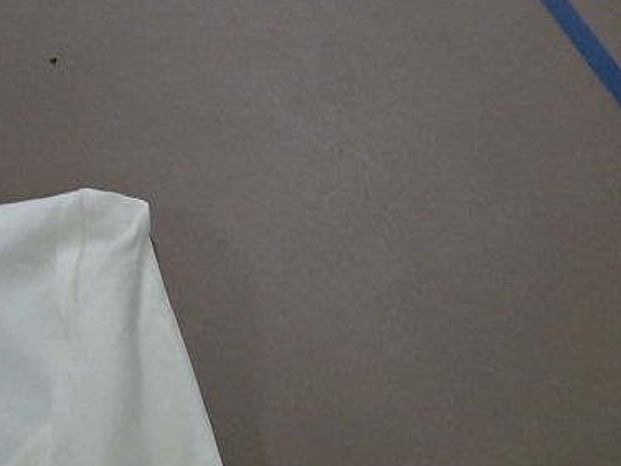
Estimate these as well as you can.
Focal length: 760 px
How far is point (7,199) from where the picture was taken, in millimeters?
325 millimeters.
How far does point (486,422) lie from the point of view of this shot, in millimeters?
275 millimeters.
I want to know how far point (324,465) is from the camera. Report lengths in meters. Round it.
0.27 meters.
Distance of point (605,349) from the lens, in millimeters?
284 millimeters.
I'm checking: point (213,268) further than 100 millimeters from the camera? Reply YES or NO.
YES.
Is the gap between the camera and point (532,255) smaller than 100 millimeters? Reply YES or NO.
NO.
